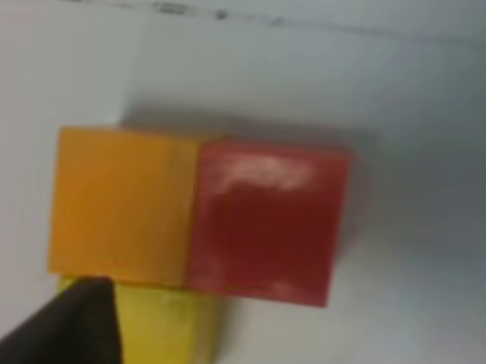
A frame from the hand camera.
how much to move the arm left or right and up or down so it lines up with the red block seen at <270, 200>
Report lengths in centimetres. Digits only. Count right and down as positive. [-0.7, 0.0]
If I want the fingers aimed exactly at the orange block seen at <125, 183>, how do I shift them without going forward, in centimetres? Digits only. Use signs: + is right and down. [-4.5, -0.3]
Fingertips to the yellow block seen at <167, 325>, what's the distance, in centimetres? Digits only. 5.7
Is the gripper going to be short of the orange block seen at <125, 183> even after moving 10 cm in the direction it points? Reply YES or NO. NO
Robot, how far forward along the approach axis is the red block seen at <270, 200> from your fingertips, in centimetres? Digits only. 4.0
